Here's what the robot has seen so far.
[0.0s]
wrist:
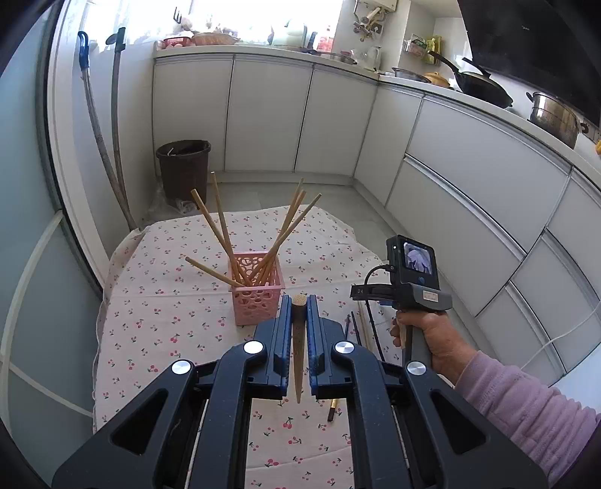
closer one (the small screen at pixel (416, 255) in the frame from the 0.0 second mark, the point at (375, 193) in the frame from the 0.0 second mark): the small screen at pixel (416, 255) in the frame from the 0.0 second mark
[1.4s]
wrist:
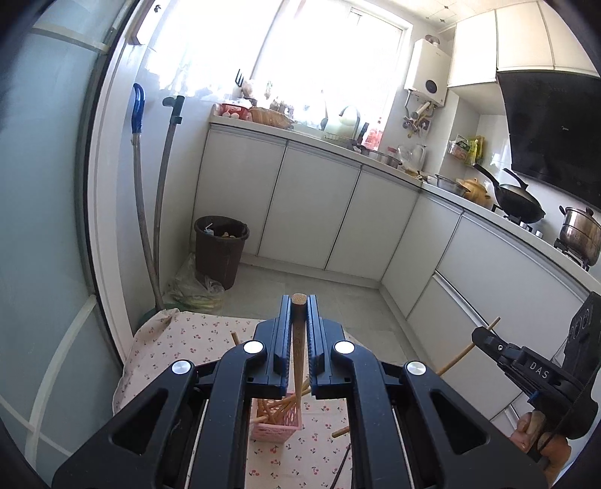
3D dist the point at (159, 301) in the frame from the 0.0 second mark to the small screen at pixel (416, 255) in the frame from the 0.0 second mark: 0.440m
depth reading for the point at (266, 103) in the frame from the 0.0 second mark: 1.009m
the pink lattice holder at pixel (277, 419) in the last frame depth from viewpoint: 0.315m
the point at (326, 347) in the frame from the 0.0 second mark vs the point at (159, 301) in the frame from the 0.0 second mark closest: the point at (326, 347) in the frame from the 0.0 second mark
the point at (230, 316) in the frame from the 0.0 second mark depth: 0.370m
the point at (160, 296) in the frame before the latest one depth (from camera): 0.365m
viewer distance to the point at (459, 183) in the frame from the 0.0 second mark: 0.712m
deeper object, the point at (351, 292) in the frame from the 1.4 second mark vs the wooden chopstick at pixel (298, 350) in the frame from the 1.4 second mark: the point at (351, 292) in the frame from the 1.4 second mark
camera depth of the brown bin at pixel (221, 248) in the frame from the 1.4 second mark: 0.945m
